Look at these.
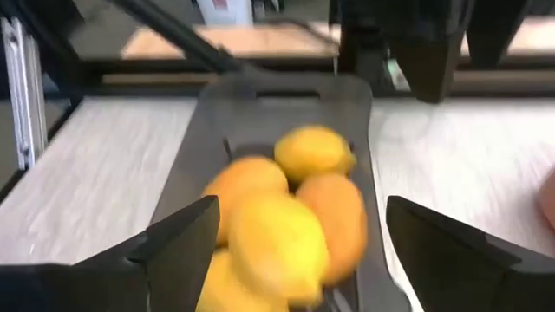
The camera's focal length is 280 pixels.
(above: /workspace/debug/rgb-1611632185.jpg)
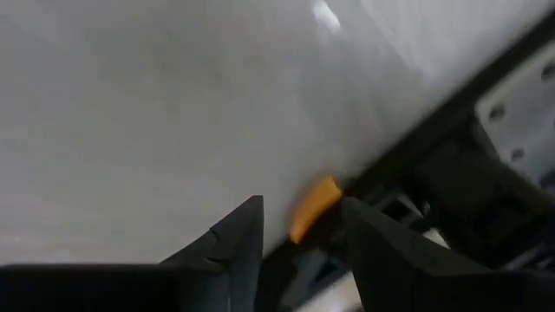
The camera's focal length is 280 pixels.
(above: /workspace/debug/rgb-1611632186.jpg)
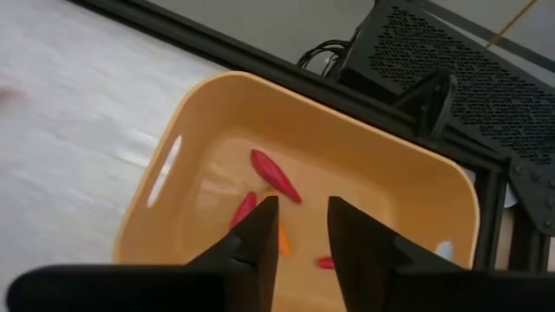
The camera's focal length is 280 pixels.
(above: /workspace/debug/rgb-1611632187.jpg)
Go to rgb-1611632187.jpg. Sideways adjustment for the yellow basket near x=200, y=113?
6.1 cm to the left

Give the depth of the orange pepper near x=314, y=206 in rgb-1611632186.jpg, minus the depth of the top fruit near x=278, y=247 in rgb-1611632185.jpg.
5.9 cm

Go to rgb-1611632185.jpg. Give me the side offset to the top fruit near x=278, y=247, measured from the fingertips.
1.1 cm to the left

